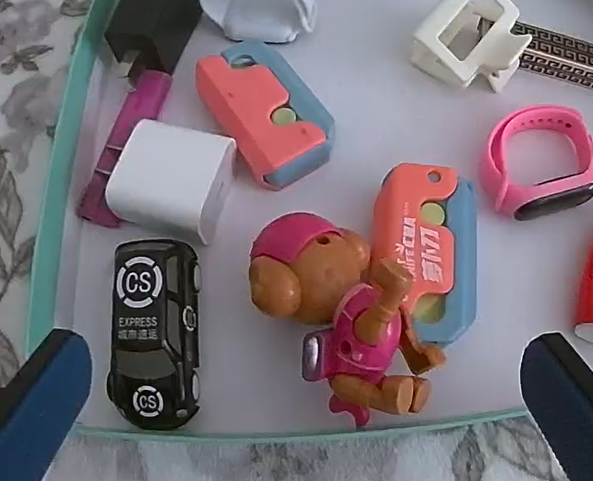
How far is the tray at <57, 229> from where the picture was taken, in centimeters? Roughly is fine.
Answer: 20 centimetres
I'd like to know which is nearer the camera: the glossy car at <155, 331> or pixel <165, 47>.
Answer: the glossy car at <155, 331>
Looking at this photo, would you say pixel <530, 466> is nearer to the camera than pixel <555, 252>? Return a boolean.
Answer: true
How far is pixel <530, 466> away from pixel <280, 202>, in centimeters? Roughly is fine.
Answer: 15 centimetres
If you measured straight from the tray at <57, 229> to the glossy car at <155, 331> with a ruler, what would you get, in centimeters? Roughly is fine.
Answer: 7 centimetres
Could you figure out which of pixel <280, 202> and pixel <209, 424> is farther away?
Answer: pixel <280, 202>
